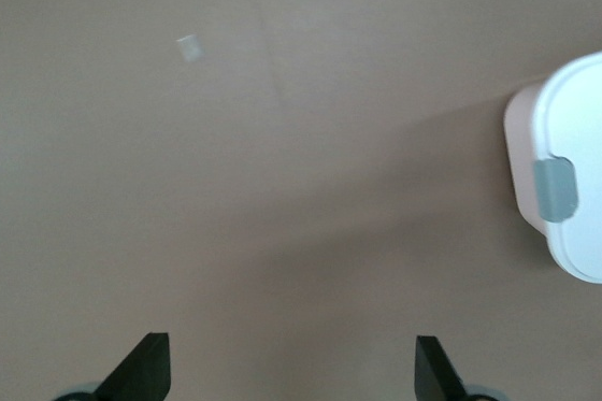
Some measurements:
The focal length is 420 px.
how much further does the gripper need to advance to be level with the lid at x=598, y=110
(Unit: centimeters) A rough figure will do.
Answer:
24
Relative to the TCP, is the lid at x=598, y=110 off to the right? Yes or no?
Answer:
Yes
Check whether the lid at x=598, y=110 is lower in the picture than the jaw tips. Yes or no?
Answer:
No
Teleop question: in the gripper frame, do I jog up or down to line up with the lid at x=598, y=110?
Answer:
up
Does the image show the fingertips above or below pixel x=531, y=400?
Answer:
Above
